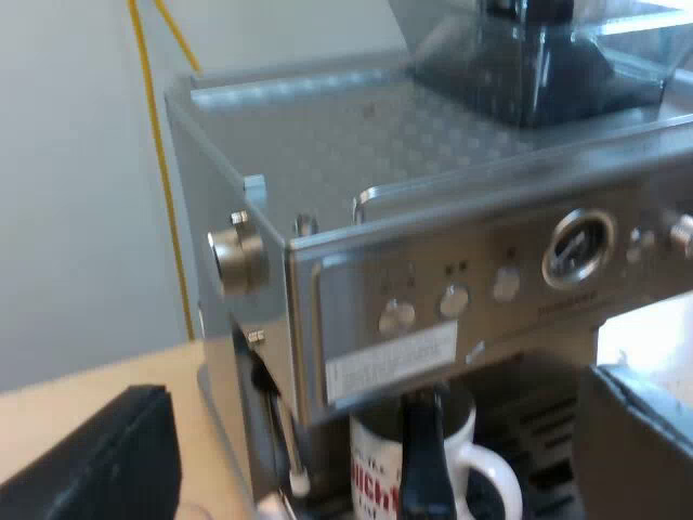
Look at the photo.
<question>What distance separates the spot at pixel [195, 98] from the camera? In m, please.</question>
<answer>0.409 meters</answer>
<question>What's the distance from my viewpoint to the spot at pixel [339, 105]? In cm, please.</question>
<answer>40.4 centimeters</answer>
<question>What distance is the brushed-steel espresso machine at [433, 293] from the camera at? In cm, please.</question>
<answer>29.6 centimeters</answer>
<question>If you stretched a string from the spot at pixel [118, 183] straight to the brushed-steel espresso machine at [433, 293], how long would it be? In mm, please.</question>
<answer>703 millimeters</answer>
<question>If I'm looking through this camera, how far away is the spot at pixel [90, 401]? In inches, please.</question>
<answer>24.8 inches</answer>
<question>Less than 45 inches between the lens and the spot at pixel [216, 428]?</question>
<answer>yes</answer>
